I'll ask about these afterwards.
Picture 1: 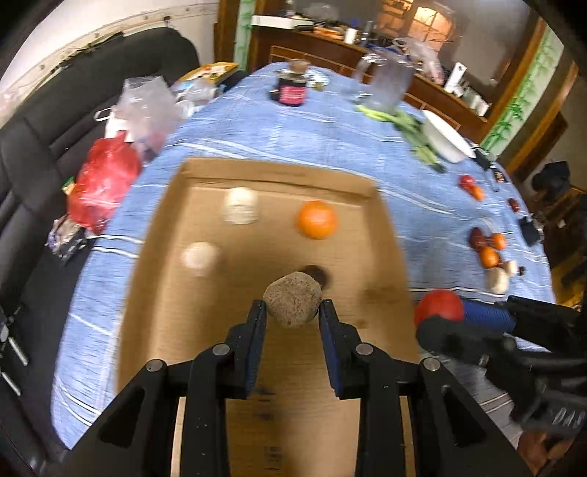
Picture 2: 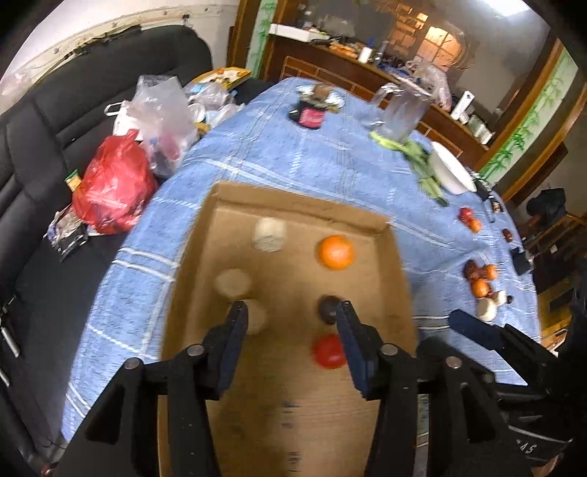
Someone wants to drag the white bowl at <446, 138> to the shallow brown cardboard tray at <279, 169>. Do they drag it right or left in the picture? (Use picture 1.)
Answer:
left
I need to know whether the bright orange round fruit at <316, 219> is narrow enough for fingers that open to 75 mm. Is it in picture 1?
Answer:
yes
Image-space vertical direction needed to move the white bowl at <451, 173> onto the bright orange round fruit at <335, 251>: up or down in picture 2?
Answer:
down
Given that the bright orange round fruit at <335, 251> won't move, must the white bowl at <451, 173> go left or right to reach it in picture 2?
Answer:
left
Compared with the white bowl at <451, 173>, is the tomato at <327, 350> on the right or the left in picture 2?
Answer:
left
